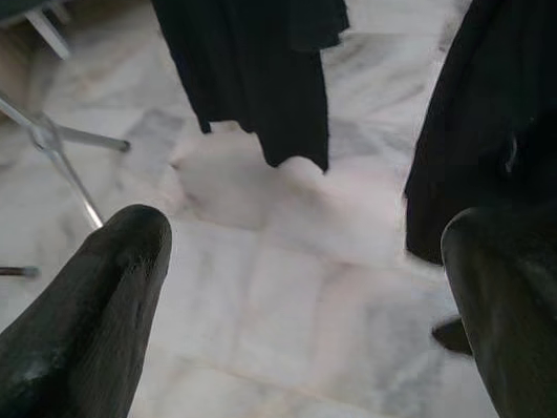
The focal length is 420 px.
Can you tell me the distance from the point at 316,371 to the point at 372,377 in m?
0.095

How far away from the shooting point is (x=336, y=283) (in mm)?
786

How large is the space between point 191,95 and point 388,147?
0.435 m

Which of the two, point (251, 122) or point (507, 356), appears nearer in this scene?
point (507, 356)

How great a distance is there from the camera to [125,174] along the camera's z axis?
3.418 feet

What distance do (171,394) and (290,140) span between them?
52.0 cm

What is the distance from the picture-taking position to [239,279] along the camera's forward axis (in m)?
0.828

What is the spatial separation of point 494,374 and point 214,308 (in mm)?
770

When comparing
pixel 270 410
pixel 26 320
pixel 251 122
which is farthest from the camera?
pixel 251 122

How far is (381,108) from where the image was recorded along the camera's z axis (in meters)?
0.972

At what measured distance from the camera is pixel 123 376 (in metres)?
0.072

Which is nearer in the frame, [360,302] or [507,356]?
[507,356]

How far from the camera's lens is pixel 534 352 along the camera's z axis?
0.213 feet

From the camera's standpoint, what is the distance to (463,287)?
9.0 centimetres

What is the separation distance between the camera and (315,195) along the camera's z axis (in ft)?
2.902

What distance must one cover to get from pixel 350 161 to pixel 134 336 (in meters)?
0.865

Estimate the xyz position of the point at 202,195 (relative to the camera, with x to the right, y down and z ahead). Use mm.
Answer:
(-169, -29, 947)

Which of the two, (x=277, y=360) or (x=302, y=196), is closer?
(x=277, y=360)

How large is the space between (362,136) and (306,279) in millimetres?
357

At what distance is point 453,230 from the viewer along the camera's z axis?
9.3 cm

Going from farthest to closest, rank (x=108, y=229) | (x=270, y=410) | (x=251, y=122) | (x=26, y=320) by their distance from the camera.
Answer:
(x=251, y=122)
(x=270, y=410)
(x=108, y=229)
(x=26, y=320)

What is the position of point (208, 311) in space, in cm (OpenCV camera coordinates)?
(-13.6, 19.9, 81.2)

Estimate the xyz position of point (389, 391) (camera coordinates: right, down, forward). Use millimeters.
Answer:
(181, 297, 676)
